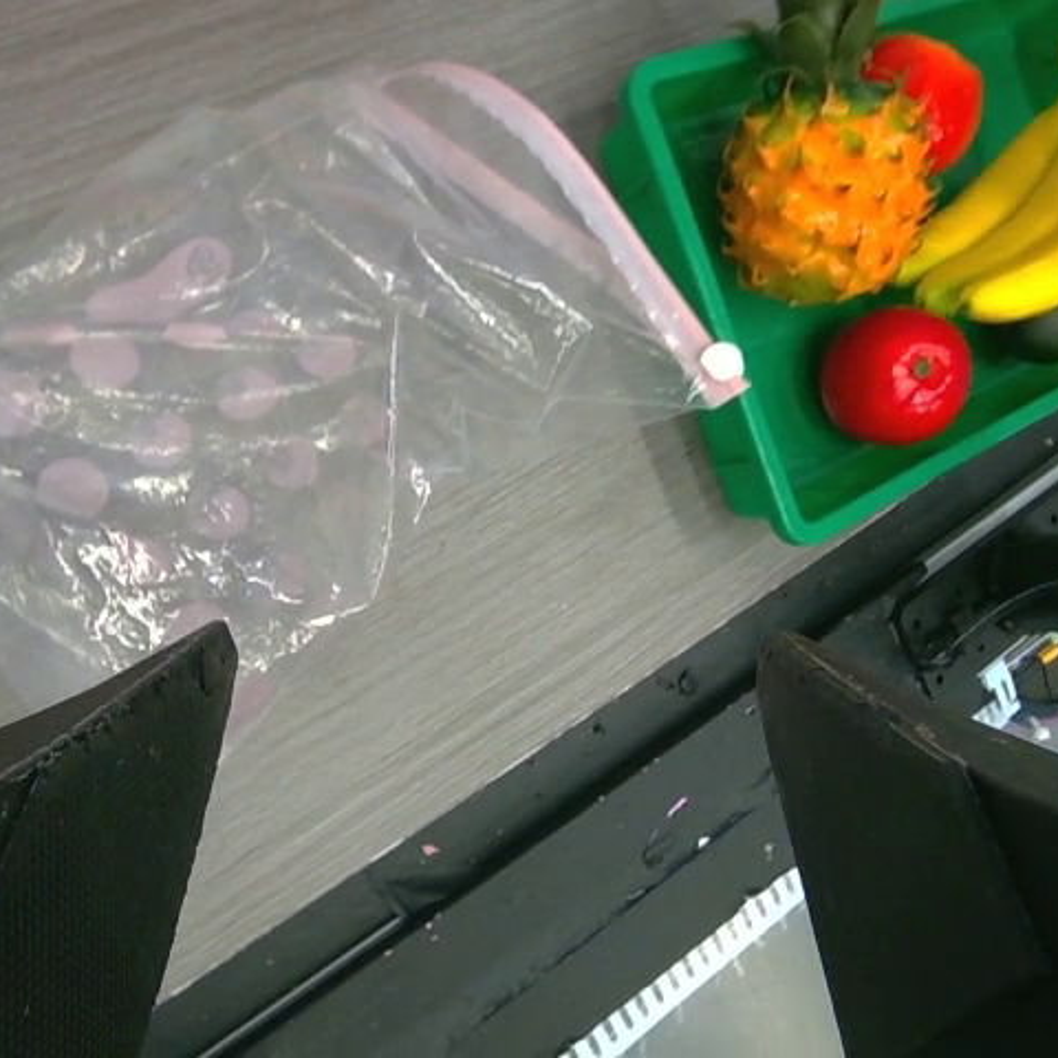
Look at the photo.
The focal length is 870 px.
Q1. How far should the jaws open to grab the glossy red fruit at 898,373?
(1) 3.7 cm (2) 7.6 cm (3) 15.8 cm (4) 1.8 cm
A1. 2

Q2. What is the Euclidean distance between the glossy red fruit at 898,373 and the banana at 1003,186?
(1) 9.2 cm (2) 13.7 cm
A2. 2

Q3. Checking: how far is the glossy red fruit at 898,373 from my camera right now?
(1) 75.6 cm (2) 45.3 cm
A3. 2

